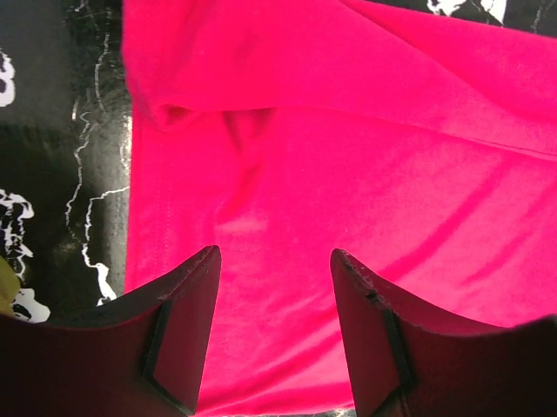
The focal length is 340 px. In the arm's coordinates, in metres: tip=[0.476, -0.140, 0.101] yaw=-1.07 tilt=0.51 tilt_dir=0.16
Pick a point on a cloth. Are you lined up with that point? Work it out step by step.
Cloth: pixel (305, 129)
Spot straight below the gripper: (254, 194)
Error right in the image ≈ 0.032 m
Error up in the image ≈ 0.043 m
Image right, in the arm's axes = (cos(yaw), sin(yaw)) = (cos(-1.07), sin(-1.07)) = (0.480, -0.877)
Image up, in the arm's axes = (-sin(yaw), cos(yaw)) = (0.877, 0.480)
Move = error right × image right + error up × image up = 0.032 × (0.480, -0.877) + 0.043 × (0.877, 0.480) = (0.053, -0.007) m
Target = tip + move = (0.476, -0.140) + (0.053, -0.007) = (0.529, -0.147) m
Length of the move = √(0.053² + (-0.007)²) = 0.053 m
Lined up (within 0.02 m)? 0.053 ≥ 0.02, so no
